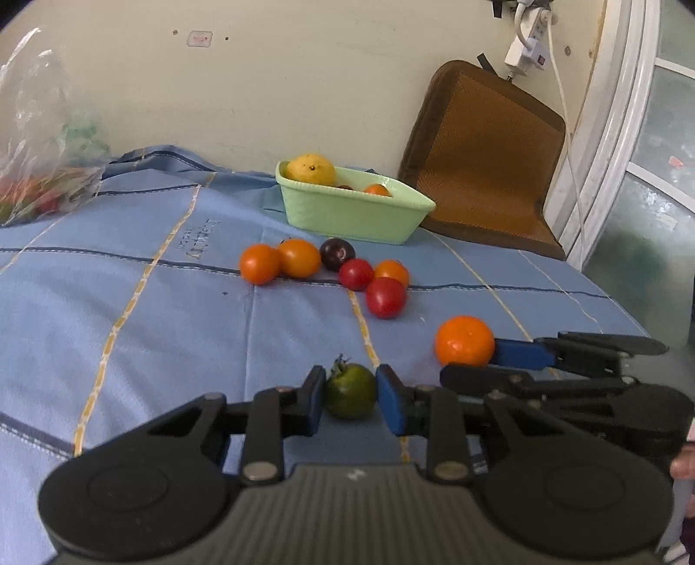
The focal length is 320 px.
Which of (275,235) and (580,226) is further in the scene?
(580,226)

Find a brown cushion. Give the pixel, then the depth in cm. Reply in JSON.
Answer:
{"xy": [482, 161], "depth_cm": 50.8}

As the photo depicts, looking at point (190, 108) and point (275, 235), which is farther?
point (190, 108)

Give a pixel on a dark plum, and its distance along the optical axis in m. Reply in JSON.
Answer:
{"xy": [338, 254], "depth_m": 0.254}

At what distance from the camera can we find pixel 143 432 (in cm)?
6.4

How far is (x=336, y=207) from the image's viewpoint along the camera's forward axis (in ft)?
0.981

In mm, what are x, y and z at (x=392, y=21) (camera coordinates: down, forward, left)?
(-407, 344, -54)

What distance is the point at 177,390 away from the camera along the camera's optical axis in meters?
0.137

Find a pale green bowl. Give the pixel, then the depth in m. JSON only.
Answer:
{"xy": [348, 217], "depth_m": 0.311}

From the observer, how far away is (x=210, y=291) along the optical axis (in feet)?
0.673

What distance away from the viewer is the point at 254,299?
21.2cm

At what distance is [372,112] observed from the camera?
0.433 meters

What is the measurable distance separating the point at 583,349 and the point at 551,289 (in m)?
0.235

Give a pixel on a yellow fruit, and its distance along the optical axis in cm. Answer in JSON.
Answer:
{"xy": [312, 170], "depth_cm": 36.9}

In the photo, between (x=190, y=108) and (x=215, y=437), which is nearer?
(x=215, y=437)

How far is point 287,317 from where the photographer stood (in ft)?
0.673

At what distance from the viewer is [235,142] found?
15.92 inches

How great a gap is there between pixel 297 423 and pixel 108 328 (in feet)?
0.449

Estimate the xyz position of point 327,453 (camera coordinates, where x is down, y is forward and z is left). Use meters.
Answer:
(0.069, 0.133, 0.013)

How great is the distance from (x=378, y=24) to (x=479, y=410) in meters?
0.499

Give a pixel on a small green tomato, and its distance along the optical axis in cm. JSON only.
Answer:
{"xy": [351, 391], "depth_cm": 14.2}

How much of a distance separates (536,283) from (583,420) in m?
0.315
